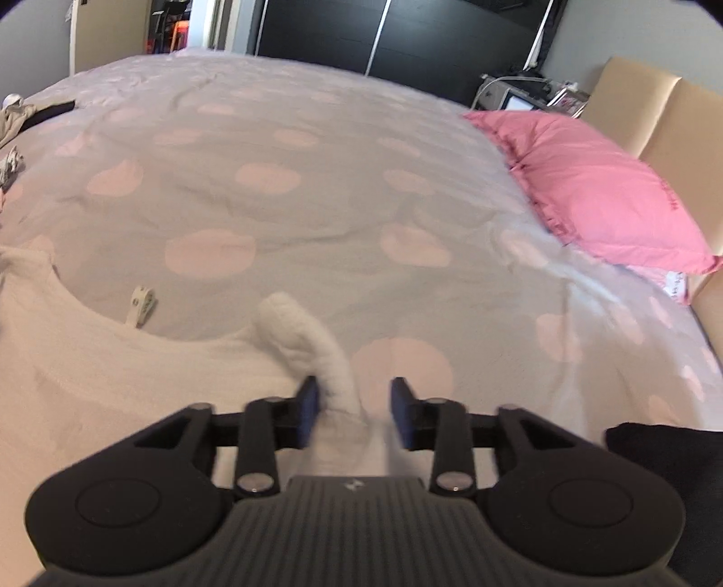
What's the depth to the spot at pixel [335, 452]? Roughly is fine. 152 millimeters
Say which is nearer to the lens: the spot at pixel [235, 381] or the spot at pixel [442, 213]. the spot at pixel [235, 381]
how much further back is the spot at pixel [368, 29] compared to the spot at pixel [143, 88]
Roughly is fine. 984 millimeters
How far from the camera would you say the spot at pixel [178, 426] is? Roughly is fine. 78 millimeters
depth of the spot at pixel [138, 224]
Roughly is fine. 249 millimeters
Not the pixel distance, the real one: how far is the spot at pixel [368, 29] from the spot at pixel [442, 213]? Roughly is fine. 1907 millimeters
